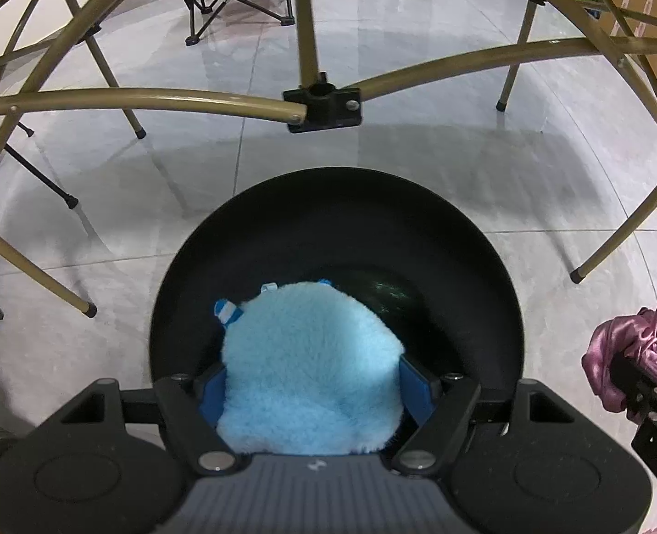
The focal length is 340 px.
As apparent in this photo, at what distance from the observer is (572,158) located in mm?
579

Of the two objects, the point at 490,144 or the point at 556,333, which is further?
the point at 490,144

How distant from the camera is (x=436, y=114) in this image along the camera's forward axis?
0.628 meters

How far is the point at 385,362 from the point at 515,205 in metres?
0.520

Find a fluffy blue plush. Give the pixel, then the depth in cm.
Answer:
[311,370], 12.0 cm

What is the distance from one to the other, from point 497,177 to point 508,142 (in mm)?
115

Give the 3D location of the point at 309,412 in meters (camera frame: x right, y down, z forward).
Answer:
(-0.006, 0.051, 0.114)

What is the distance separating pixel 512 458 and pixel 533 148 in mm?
720

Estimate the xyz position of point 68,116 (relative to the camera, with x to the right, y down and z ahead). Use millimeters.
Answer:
(-792, -472, 749)

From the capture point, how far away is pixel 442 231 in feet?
0.701

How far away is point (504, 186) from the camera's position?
544mm

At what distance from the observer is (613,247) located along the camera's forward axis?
35.9 cm

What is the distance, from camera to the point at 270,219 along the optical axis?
0.751 ft

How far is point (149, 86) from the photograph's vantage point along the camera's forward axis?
2.458ft

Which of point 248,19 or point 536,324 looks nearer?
point 536,324

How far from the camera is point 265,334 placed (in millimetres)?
127

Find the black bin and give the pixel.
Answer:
[334,227]

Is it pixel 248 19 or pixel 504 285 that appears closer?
pixel 504 285

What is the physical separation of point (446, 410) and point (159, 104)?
0.204 m
